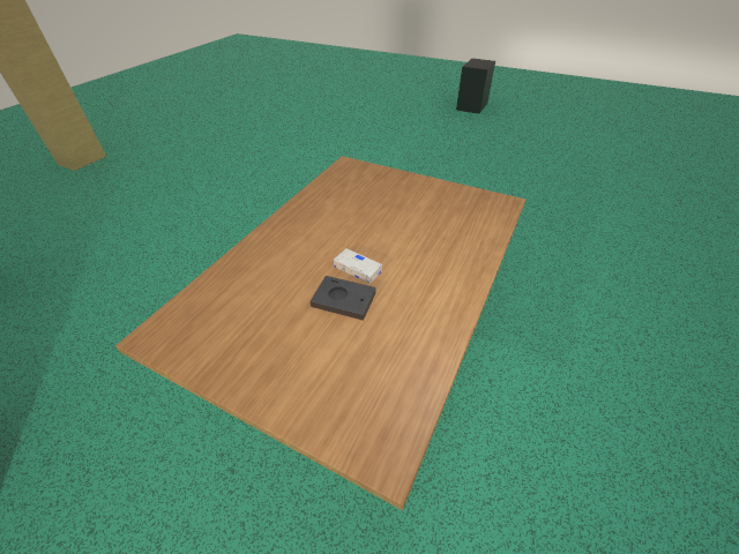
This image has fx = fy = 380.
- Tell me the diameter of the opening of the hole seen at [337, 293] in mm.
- Approx. 50 millimeters
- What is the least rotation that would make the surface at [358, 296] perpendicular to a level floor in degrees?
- Approx. 89°
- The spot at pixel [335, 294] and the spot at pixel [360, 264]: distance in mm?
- Approx. 118 millimeters
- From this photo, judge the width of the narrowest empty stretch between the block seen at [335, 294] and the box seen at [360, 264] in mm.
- Approx. 27 millimeters
